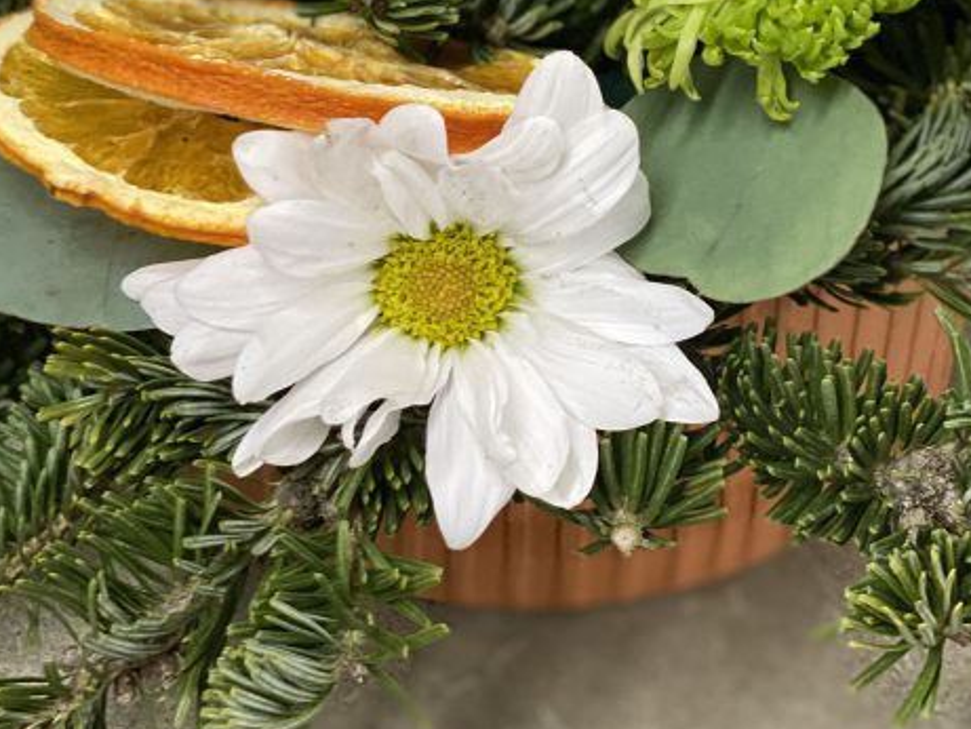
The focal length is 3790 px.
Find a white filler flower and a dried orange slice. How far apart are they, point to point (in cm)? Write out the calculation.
White filler flower: pixel (443, 300), depth ≈ 42.4 cm
Dried orange slice: pixel (262, 60), depth ≈ 44.0 cm
Difference across the image ≈ 3.4 cm
Depth difference = 44.0 - 42.4 = 1.6 cm
Distance = √(difference across the image² + depth difference²) = √(3.4² + 1.6²) = 3.8 cm
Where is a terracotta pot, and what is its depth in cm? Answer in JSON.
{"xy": [706, 546], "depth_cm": 49.4}
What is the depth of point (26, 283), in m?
0.439
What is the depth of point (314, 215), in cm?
41.4
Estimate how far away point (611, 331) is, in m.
0.424
